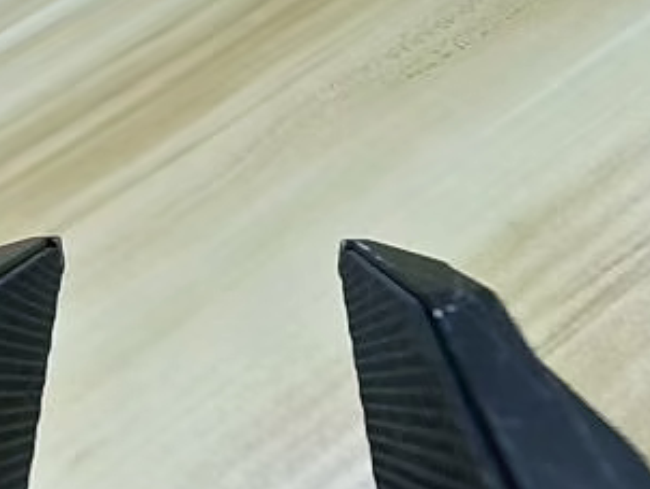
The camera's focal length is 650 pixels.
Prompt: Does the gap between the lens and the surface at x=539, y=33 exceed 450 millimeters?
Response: No

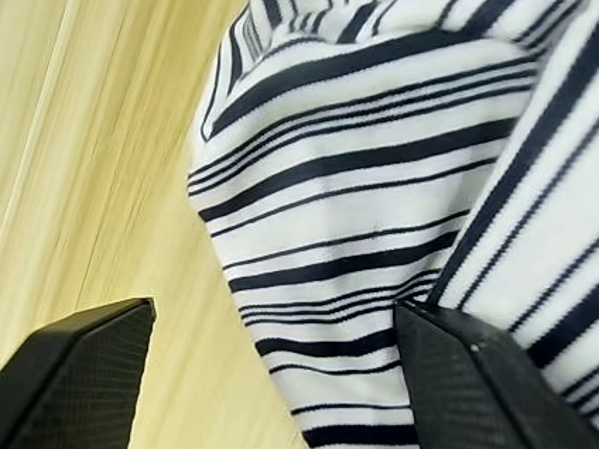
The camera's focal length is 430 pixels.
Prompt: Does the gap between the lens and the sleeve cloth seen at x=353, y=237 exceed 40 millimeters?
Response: Yes

